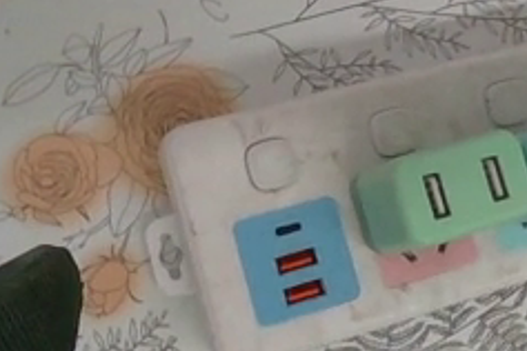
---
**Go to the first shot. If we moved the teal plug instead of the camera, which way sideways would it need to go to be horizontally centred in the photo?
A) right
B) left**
B)

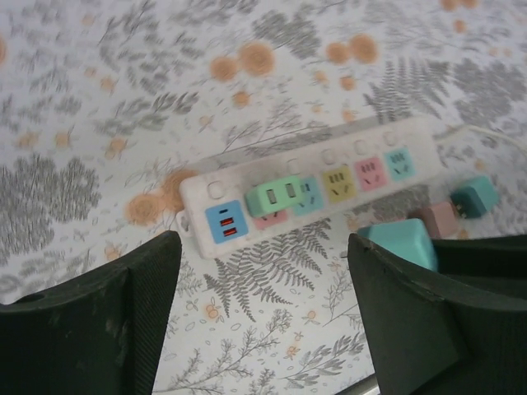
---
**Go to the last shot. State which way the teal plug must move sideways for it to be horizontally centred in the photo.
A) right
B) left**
B)

